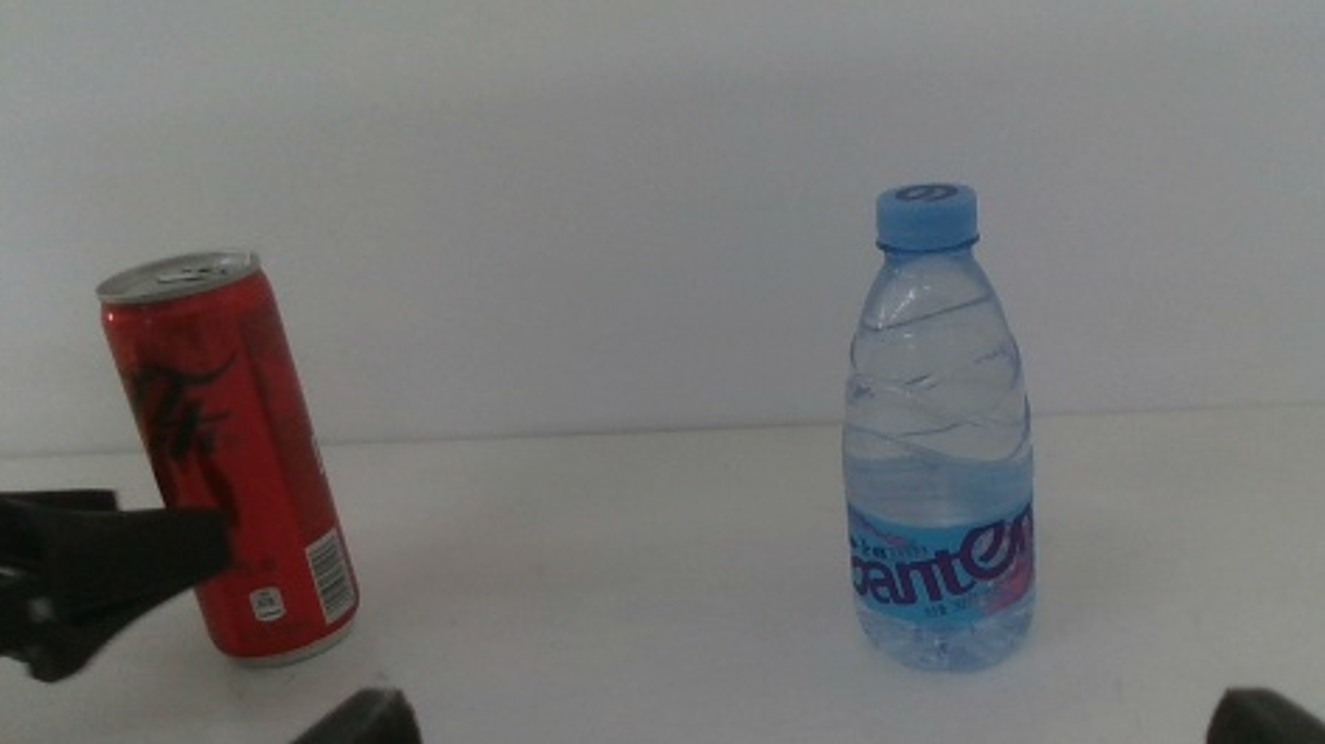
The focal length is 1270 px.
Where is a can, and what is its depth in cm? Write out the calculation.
Pixel: (231, 461)
Opposite edges: (174, 258), (289, 657)
Apparent size = √((289 - 174)² + (657 - 258)²) = 415 px
Physical size ≈ 15.3 cm
Distance from the camera = focal length × physical size / apparent size = 1270 × 15.3 / 415 = 46.8 cm
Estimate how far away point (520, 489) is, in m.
0.61
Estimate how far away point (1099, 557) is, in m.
0.50
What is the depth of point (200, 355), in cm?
42.3
